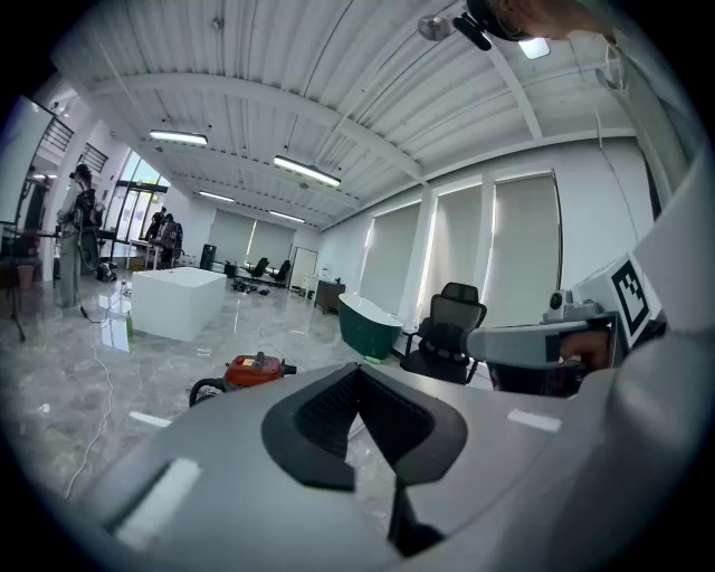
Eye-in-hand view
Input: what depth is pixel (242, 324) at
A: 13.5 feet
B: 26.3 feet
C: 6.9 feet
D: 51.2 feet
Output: C
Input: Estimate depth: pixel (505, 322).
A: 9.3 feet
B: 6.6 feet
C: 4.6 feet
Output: C
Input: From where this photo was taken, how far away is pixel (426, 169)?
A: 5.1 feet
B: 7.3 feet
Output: B
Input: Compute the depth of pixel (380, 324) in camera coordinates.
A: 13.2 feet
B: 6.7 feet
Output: B
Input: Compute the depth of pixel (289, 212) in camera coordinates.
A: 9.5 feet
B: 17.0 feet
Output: B
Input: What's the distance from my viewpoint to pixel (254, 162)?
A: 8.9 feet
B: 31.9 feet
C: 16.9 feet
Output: A
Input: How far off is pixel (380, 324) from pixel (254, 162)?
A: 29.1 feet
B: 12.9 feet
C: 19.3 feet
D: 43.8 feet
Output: B
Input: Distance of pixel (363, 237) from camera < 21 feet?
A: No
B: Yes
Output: B
